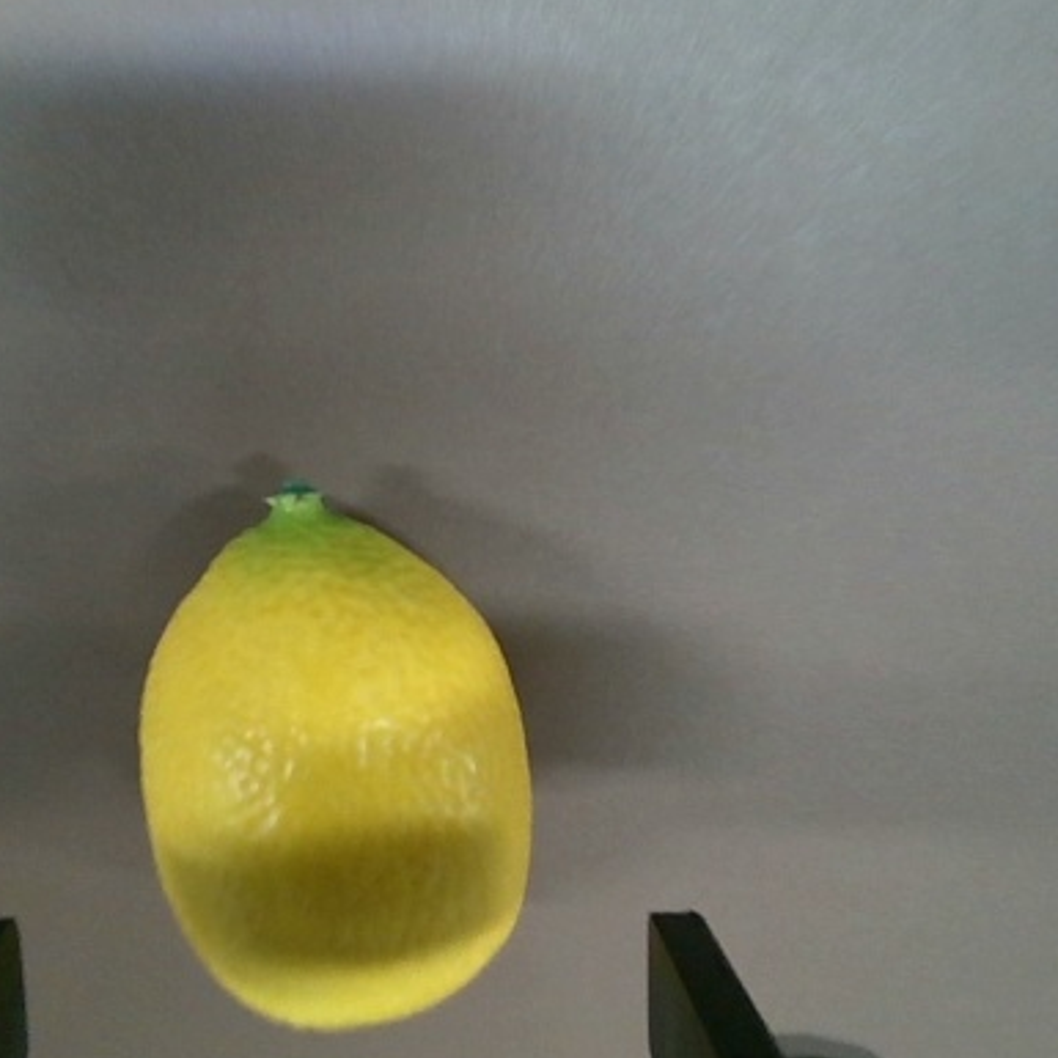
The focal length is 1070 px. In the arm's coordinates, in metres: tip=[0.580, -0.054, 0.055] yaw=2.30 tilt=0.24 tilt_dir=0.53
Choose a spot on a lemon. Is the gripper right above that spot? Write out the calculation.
Lemon: at (336, 801)
Going straight down, the gripper lands at: (338, 930)
Error right in the picture ≈ 0.000 m
Error up in the picture ≈ 0.021 m
Picture right, in the arm's axes = (cos(yaw), sin(yaw)) = (cos(2.30), sin(2.30)) = (-0.666, 0.746)
Picture up, in the arm's axes = (-sin(yaw), cos(yaw)) = (-0.746, -0.666)
Move = error right × picture right + error up × picture up = 0.000 × (-0.666, 0.746) + 0.021 × (-0.746, -0.666) = (-0.016, -0.014) m
Target = tip + move = (0.580, -0.054) + (-0.016, -0.014) = (0.564, -0.068) m
Length of the move = √((-0.016)² + (-0.014)²) = 0.021 m
Lined up (within 0.02 m)? 0.021 ≥ 0.02, so no
